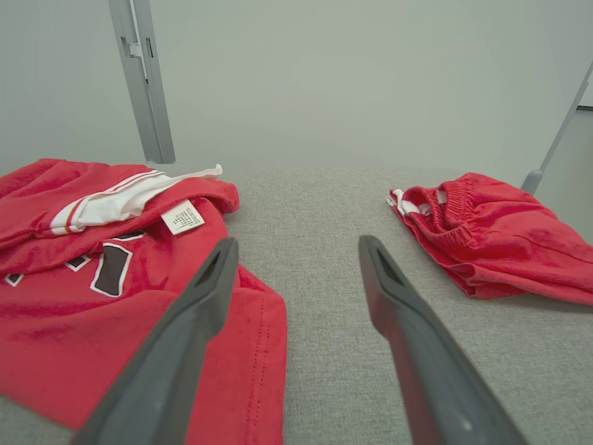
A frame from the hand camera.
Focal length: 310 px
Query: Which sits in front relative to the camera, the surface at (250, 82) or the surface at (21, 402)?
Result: The surface at (21, 402).
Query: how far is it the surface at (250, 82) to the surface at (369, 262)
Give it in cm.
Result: ~65.0 centimetres.
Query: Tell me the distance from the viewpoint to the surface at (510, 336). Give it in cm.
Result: ~21.8 centimetres.
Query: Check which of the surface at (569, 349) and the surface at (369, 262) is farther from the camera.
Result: The surface at (569, 349).
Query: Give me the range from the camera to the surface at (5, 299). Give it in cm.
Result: ~19.3 centimetres.
